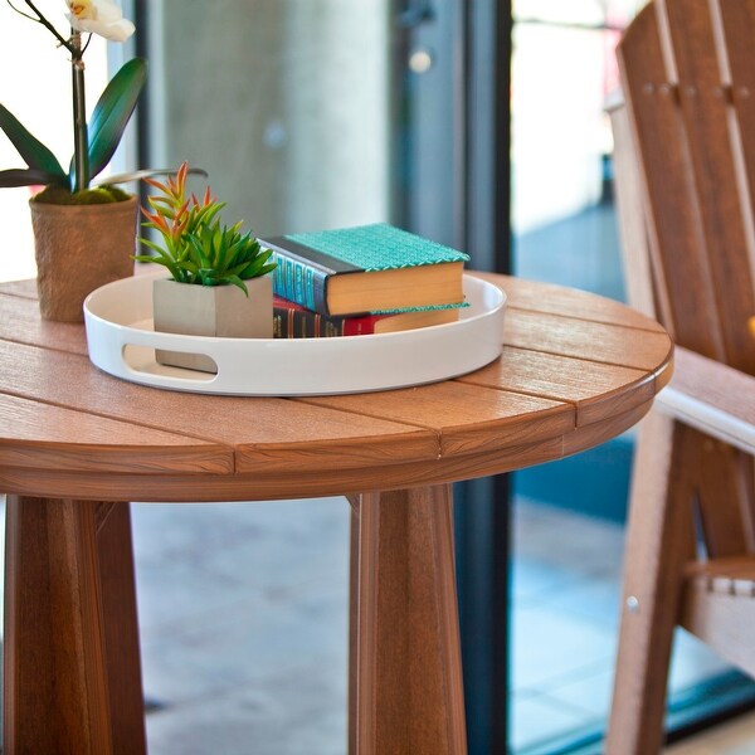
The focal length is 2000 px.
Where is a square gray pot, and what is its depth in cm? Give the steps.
Location: (210, 316)
Endpoints: (155, 325), (272, 305)
Size in pixels = √((272 − 155)² + (325 − 305)²) = 119 px
Real size ≈ 12.2 cm
Distance = focal length × real size ÷ size in pixels = 2000 × 12.2 ÷ 119 = 205.0 cm
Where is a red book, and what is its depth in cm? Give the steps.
Location: (349, 326)
Endpoints: (273, 322), (457, 318)
Size in pixels = √((457 − 273)² + (322 − 318)²) = 184 px
Real size ≈ 19.0 cm
Distance = focal length × real size ÷ size in pixels = 2000 × 19.0 ÷ 184 = 206.5 cm
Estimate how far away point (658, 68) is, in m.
2.848
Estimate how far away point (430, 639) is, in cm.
219.3
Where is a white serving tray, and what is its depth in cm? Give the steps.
Location: (288, 356)
Endpoints: (88, 345), (500, 352)
Size in pixels = √((500 − 88)² + (352 − 345)²) = 412 px
Real size ≈ 40.8 cm
Distance = focal length × real size ÷ size in pixels = 2000 × 40.8 ÷ 412 = 198.1 cm
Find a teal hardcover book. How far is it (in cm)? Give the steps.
Location: (365, 269)
Endpoints: (277, 264), (461, 274)
Size in pixels = √((461 − 277)² + (274 − 264)²) = 184 px
Real size ≈ 19.1 cm
Distance = focal length × real size ÷ size in pixels = 2000 × 19.1 ÷ 184 = 207.6 cm
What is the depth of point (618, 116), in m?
2.851
